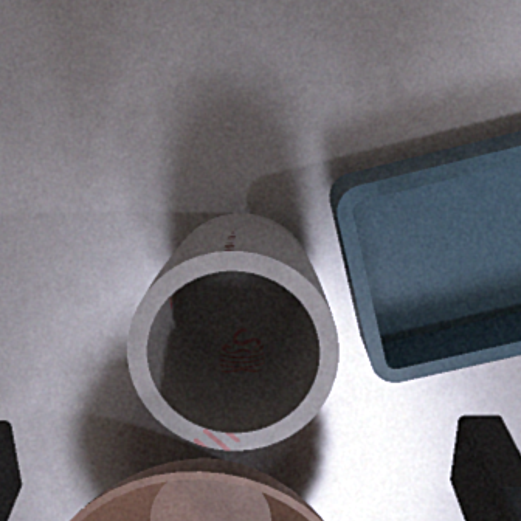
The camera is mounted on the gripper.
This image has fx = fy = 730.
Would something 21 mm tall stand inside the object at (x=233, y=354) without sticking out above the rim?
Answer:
yes
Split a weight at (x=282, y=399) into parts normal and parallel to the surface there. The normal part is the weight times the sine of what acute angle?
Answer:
~1°
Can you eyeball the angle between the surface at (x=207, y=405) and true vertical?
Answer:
~1°
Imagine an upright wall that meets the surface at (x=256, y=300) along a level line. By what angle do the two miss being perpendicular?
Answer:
~0°
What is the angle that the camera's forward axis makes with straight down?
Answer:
~14°
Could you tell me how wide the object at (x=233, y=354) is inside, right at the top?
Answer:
~36 mm
